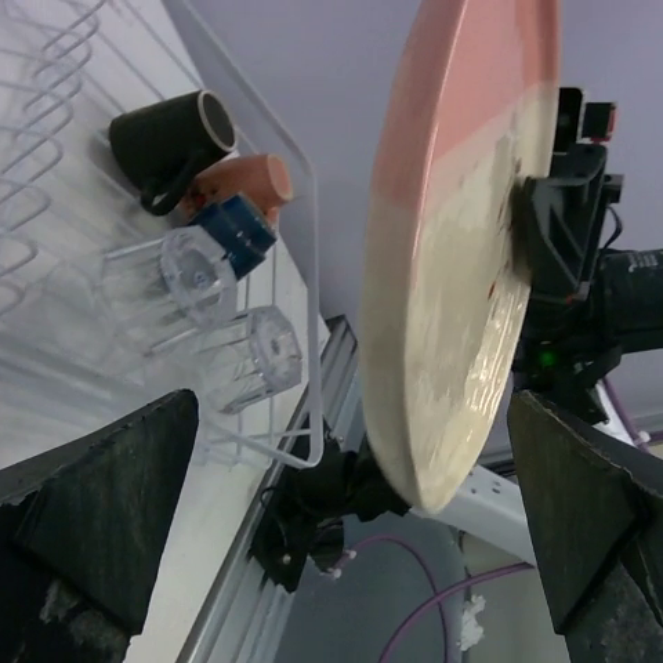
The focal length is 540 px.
With 0.05 m more along my pointing direction, would I still be short of the top plate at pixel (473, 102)? Reply YES or NO.
YES.

With 0.2 m more along my pointing direction, would I still be short of the dish rack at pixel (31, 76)? Reply YES or NO.
YES.

I'm aiming for the dish rack: left or right from here?
Left.

Left or right of the claw is the top plate?
Right.

